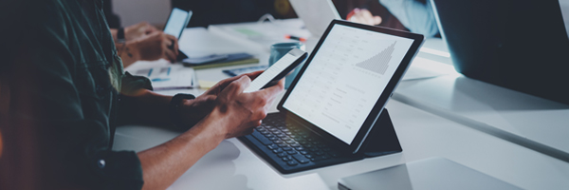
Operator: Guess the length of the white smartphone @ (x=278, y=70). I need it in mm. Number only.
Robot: 150
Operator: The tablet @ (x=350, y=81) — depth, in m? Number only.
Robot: 1.078
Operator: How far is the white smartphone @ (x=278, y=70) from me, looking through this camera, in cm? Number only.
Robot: 111.8
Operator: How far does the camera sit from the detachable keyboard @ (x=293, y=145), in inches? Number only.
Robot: 42.4
